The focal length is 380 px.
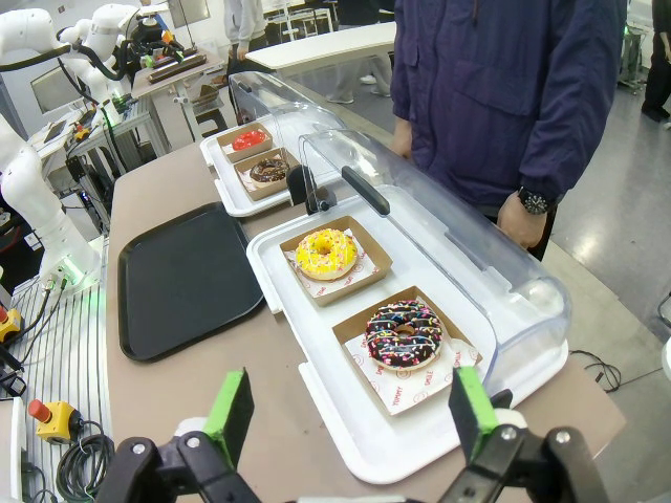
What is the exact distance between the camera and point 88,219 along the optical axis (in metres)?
1.751

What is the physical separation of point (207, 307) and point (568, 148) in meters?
0.616

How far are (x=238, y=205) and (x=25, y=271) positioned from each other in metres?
1.481

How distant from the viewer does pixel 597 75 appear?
378 mm

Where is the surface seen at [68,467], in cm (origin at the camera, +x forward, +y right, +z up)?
(54.6, -51.2, -40.1)

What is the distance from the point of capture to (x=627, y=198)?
1.714 m

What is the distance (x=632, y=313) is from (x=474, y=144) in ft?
4.237

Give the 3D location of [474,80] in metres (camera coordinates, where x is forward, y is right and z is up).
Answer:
(0.527, 0.228, 0.289)

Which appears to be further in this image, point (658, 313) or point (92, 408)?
point (658, 313)

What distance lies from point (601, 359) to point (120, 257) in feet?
5.277

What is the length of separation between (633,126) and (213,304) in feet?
11.058

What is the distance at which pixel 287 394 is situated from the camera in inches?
17.87

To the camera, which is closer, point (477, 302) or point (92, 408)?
point (477, 302)

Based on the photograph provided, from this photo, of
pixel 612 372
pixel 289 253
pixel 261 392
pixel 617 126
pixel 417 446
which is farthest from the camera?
pixel 617 126

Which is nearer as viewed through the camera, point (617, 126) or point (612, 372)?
point (612, 372)

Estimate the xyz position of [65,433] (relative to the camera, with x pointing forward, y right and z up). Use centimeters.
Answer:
(60.1, -54.7, -35.2)

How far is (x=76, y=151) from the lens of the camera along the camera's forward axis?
146.4 centimetres

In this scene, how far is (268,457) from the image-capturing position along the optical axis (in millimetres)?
399

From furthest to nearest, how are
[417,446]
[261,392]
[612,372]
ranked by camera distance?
[612,372]
[261,392]
[417,446]

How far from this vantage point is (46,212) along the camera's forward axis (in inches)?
36.44

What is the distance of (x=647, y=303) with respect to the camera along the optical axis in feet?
4.136

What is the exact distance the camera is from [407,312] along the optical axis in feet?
1.532

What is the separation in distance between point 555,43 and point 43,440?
1200 millimetres
